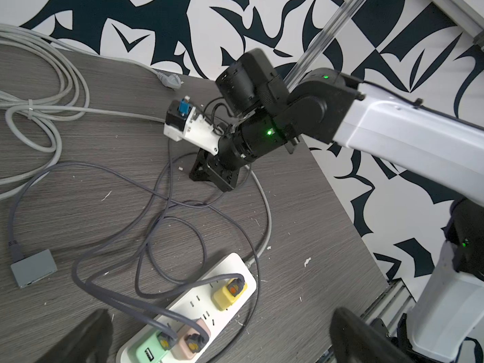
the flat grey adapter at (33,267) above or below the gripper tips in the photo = above
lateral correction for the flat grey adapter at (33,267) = left
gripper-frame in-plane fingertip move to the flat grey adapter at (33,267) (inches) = left by 9, then down by 4
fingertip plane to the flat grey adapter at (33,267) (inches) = 6
